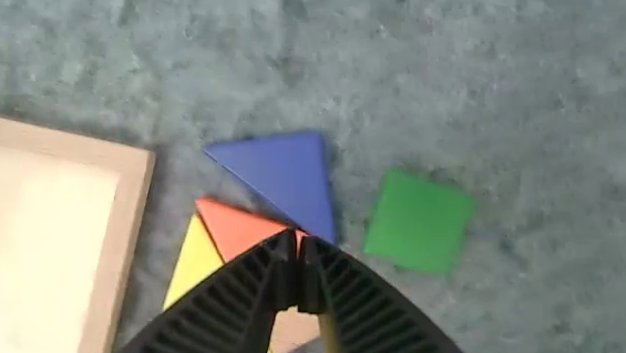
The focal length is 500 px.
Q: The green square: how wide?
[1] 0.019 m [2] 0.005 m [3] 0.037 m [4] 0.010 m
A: 3
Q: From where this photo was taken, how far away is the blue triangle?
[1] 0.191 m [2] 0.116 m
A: 1
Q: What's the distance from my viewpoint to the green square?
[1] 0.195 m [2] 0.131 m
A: 1
